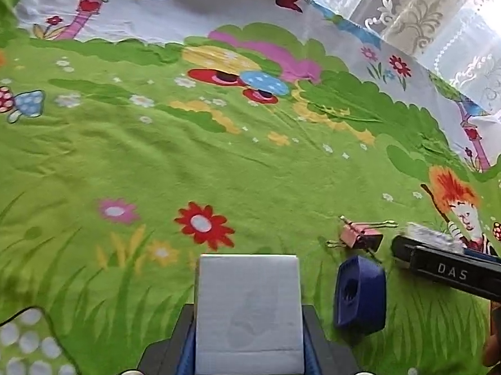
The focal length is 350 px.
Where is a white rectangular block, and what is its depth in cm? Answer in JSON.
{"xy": [247, 297], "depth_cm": 10.8}
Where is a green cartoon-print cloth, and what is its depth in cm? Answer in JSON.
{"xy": [84, 114], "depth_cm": 24.0}
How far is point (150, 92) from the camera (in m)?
0.280
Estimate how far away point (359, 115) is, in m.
0.391
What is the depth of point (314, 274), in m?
0.240
